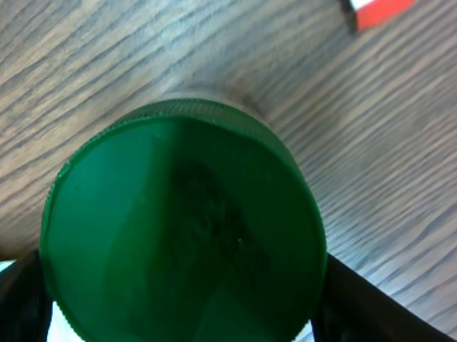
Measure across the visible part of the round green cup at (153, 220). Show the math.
Actual size ~ 6.2 cm
Opposite edges: (43, 220), (320, 220)
Size in pixels = 320 - 43 = 277 px
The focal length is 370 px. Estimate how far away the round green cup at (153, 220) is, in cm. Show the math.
Depth = focal length * actual size / size in pixels = 370 * 6.2 / 277 = 8.3 cm
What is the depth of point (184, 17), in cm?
15.6
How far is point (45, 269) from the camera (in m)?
0.086
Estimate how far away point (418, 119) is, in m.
0.155
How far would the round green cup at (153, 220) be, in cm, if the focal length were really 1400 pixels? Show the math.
Depth = focal length * actual size / size in pixels = 1400 * 6.2 / 277 = 31.3 cm
